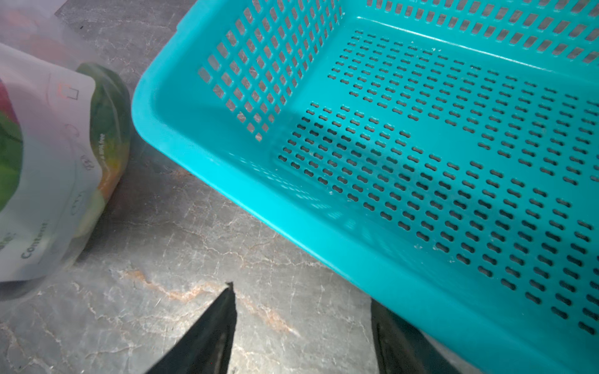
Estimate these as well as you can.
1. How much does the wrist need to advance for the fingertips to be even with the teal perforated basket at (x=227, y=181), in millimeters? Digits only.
20
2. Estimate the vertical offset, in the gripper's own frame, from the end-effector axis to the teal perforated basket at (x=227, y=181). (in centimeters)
up: 4.6
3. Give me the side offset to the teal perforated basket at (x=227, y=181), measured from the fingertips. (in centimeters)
left: 3.1
